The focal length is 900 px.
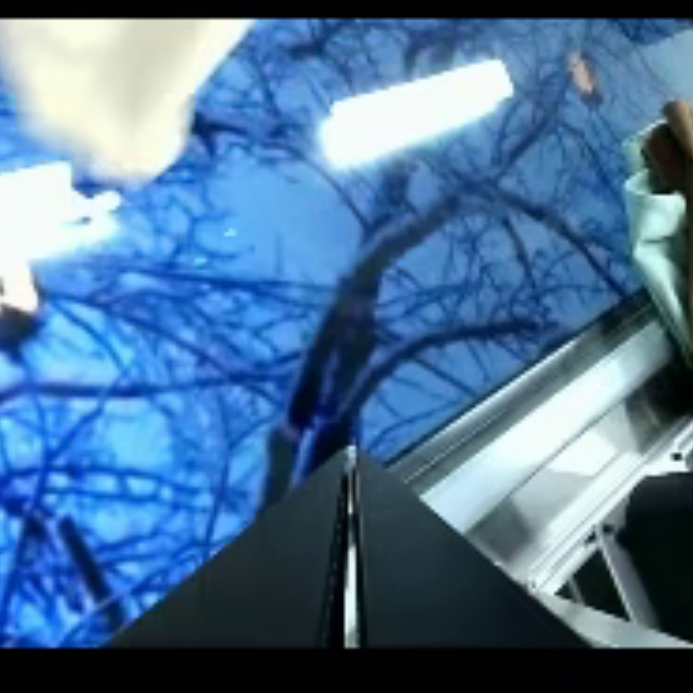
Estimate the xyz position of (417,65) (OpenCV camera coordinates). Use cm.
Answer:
(5.8, -22.8, 73.0)

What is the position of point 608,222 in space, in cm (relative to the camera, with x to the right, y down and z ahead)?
(25.2, -11.9, 86.6)

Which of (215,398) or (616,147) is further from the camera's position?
(616,147)

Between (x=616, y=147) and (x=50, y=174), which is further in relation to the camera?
(x=616, y=147)

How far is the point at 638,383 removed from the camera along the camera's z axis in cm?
80.6

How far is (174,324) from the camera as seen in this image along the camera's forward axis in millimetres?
540

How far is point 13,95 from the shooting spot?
501 mm

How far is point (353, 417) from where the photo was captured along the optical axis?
616 millimetres

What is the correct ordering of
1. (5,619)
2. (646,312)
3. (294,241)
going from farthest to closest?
(646,312), (294,241), (5,619)

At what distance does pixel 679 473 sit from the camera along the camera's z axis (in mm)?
728

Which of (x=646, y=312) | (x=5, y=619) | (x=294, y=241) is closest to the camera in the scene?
(x=5, y=619)

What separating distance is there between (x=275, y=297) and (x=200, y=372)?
0.260ft

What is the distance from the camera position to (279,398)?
0.579m

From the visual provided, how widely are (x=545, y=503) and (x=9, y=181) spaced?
447 millimetres

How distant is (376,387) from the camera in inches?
24.99

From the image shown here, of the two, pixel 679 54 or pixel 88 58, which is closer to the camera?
pixel 88 58

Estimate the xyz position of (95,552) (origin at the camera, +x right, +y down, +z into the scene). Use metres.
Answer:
(-0.134, 0.110, 0.481)

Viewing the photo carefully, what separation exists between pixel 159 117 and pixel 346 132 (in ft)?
0.513

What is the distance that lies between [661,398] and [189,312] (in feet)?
1.576

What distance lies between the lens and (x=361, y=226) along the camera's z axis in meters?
0.655

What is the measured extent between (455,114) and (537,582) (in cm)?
38.0

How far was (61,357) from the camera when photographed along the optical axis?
0.491 meters

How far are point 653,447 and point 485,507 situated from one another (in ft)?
0.722
